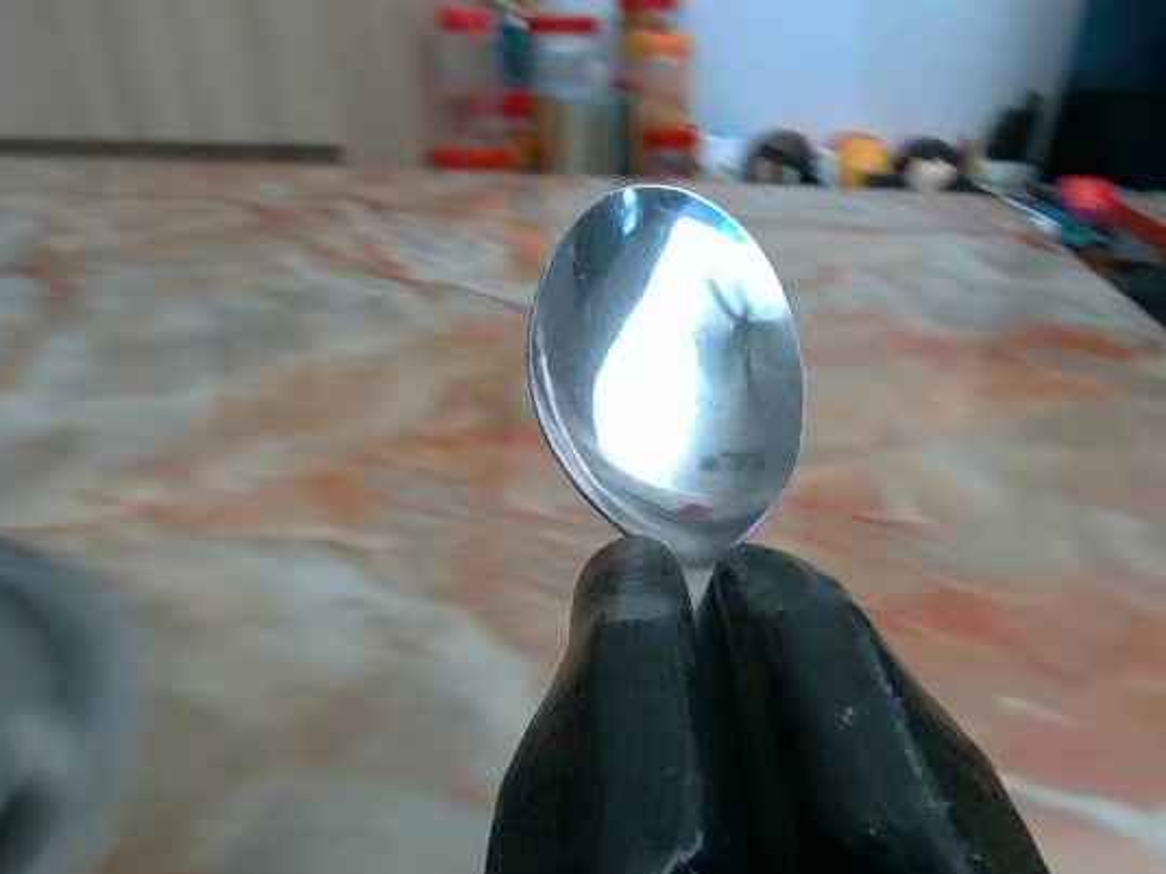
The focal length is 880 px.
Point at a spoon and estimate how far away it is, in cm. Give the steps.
Pixel: (667, 397)
Edges: (553, 258), (789, 481)
Span in the image = √((789 - 553)² + (481 - 258)²) = 325 px
True span ≈ 4.6 cm
Depth = focal length · true span / span in the image = 880 · 4.6 / 325 = 12.5 cm
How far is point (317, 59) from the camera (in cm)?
81.9
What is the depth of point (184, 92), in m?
0.853
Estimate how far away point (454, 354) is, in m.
0.388
